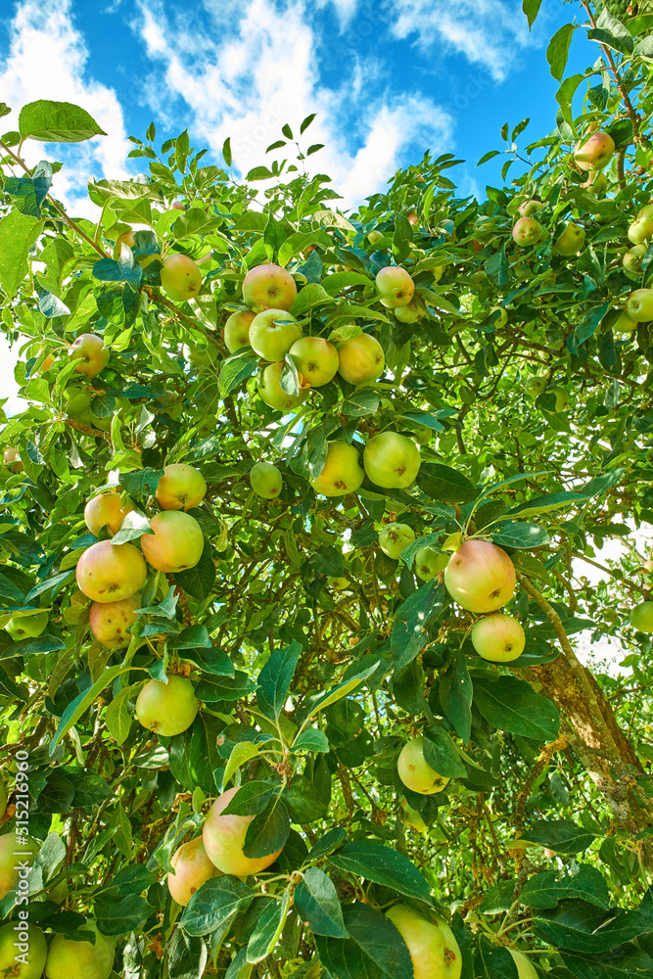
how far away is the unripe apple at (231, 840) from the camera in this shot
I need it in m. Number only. 0.547
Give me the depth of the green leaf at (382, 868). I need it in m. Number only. 0.504
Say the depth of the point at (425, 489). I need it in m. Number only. 0.771
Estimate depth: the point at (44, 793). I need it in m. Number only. 0.726
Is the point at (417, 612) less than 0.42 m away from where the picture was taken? no
